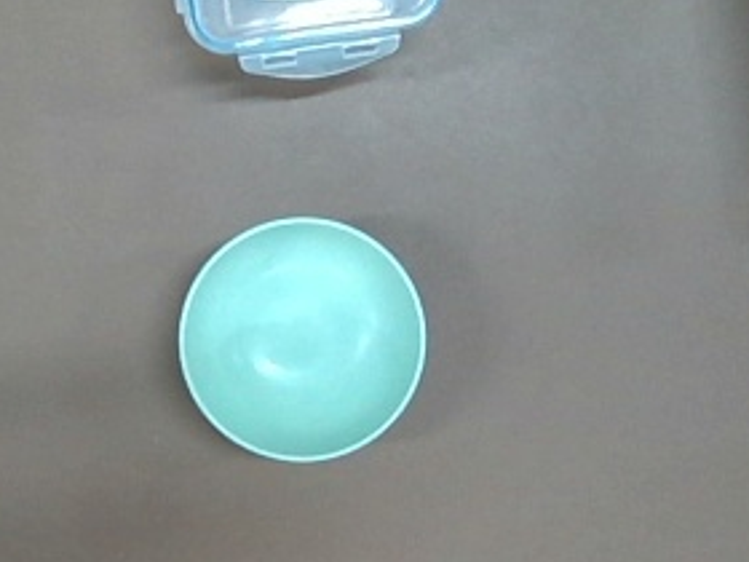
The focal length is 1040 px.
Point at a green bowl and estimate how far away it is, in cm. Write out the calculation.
Position in the image: (300, 325)
Opposite edges: (180, 339), (423, 339)
Apparent span = 423 - 180 = 243 px
Physical span: about 13.7 cm
Depth = focal length * physical span / apparent span = 1040 * 13.7 / 243 = 58.6 cm
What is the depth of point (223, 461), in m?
0.624
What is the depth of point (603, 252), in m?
0.595
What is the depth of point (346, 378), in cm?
60.4
